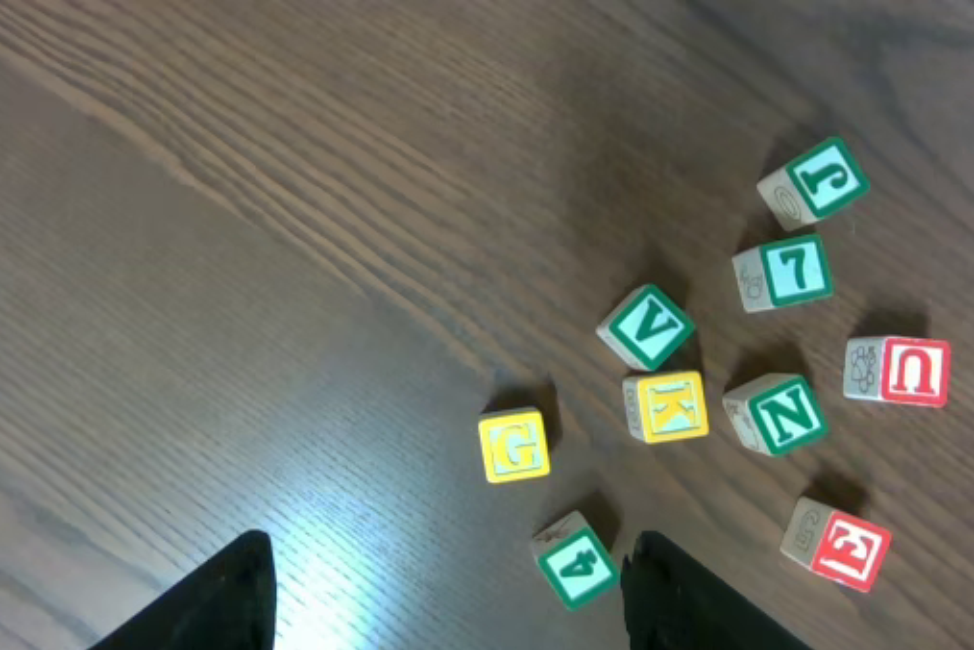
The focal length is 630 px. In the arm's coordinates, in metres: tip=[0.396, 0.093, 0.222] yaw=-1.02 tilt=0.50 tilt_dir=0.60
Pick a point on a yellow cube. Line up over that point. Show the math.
Yellow cube: at (513, 454)
Where the gripper would land: (451, 432)
Offset right in the image ~ 0.029 m
Offset up in the image ~ -0.008 m
Image right, in the arm's axes = (cos(yaw), sin(yaw)) = (cos(-1.02), sin(-1.02)) = (0.523, -0.852)
Image up, in the arm's axes = (-sin(yaw), cos(yaw)) = (0.852, 0.523)
Move = offset right * image right + offset up * image up = 0.029 * (0.523, -0.852) + (-0.008) * (0.852, 0.523) = (0.008, -0.029) m
New position = tip + move = (0.396, 0.093) + (0.008, -0.029) = (0.404, 0.064) m
Distance to move = sqrt(0.008**2 + (-0.029)**2) = 0.030 m
Lined up already (within 0.02 m)? 0.030 >= 0.02, so no
